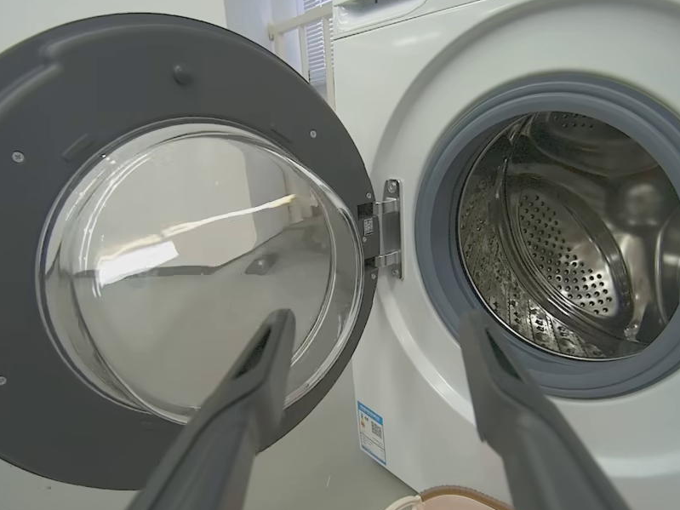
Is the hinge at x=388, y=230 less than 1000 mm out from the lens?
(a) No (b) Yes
b
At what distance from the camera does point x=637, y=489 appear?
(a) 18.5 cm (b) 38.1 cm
b
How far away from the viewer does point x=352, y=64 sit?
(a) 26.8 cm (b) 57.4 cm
b
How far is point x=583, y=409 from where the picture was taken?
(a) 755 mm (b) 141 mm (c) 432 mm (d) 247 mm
c
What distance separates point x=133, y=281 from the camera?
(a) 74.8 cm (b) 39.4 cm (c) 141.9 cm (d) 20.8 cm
b
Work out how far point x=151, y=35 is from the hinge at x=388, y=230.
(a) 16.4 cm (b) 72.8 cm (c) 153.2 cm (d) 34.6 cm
d
